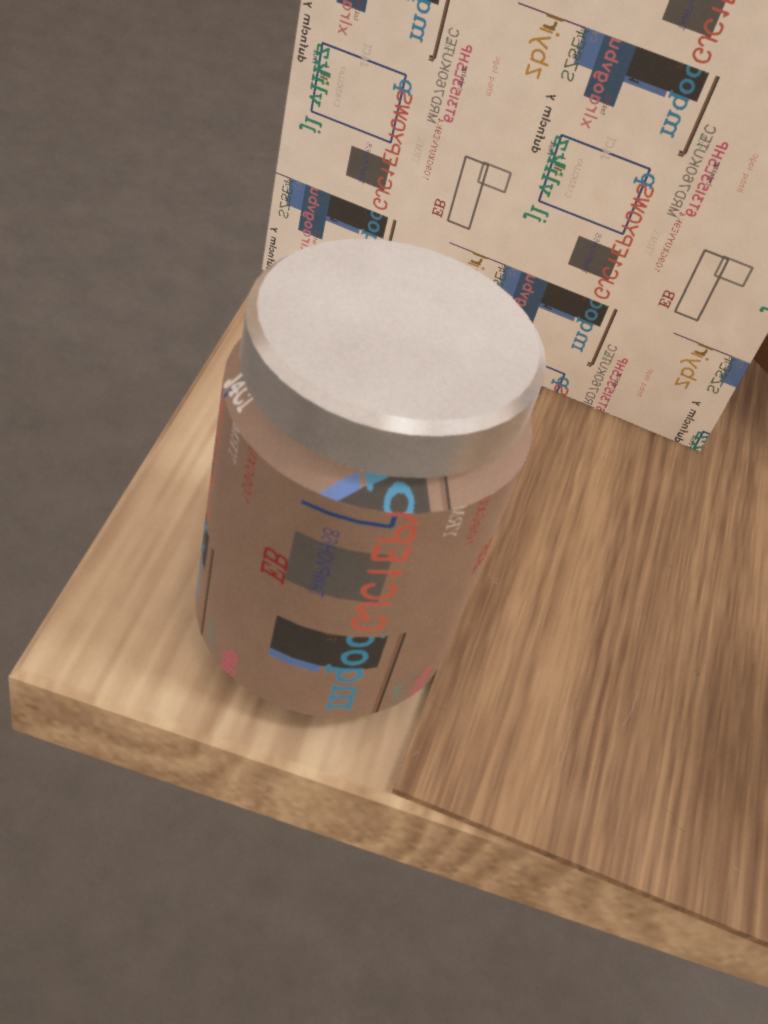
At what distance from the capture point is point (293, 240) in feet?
1.230

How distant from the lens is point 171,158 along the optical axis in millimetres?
2077

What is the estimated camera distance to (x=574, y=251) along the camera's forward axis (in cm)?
33.8

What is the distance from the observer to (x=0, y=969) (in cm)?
103.5

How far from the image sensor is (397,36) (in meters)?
0.316

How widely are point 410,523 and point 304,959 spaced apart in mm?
999

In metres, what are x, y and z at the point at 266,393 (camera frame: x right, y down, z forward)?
(-0.022, -0.022, 0.206)

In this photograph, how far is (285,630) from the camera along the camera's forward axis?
239mm

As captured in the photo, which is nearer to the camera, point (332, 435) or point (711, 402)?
point (332, 435)

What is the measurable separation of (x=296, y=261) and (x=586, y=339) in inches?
6.19

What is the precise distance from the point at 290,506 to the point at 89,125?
6.886 ft

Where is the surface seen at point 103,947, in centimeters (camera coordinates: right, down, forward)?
(-27.5, 42.7, 106.8)

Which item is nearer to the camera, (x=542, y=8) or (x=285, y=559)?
(x=285, y=559)

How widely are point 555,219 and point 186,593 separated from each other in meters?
0.160

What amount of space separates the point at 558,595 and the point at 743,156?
0.434 ft

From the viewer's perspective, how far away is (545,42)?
11.88 inches

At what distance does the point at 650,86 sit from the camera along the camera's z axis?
0.980 ft

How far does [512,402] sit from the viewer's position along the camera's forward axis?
0.207 metres

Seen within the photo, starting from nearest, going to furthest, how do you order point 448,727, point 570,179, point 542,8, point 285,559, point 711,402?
point 285,559 < point 448,727 < point 542,8 < point 570,179 < point 711,402

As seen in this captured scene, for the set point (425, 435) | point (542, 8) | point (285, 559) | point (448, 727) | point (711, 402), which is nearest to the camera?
point (425, 435)

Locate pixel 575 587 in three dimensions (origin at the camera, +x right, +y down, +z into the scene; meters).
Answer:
(0.055, 0.022, 0.314)

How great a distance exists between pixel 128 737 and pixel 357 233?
185 mm

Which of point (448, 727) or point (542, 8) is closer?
point (448, 727)
